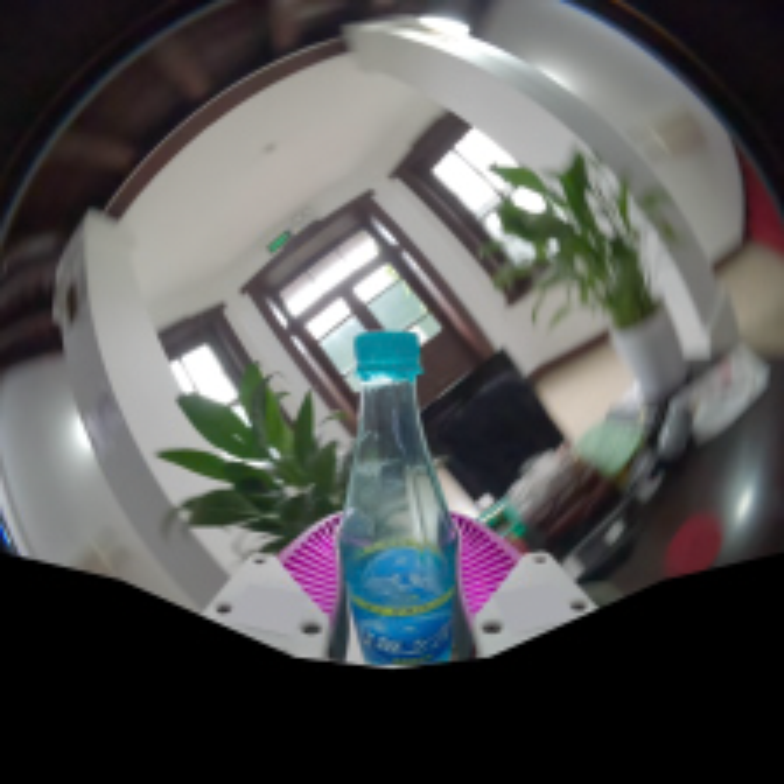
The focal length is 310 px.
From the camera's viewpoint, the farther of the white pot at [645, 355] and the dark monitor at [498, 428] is the dark monitor.
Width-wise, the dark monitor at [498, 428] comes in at 34 centimeters.
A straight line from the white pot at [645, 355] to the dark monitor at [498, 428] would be 53 centimeters long.
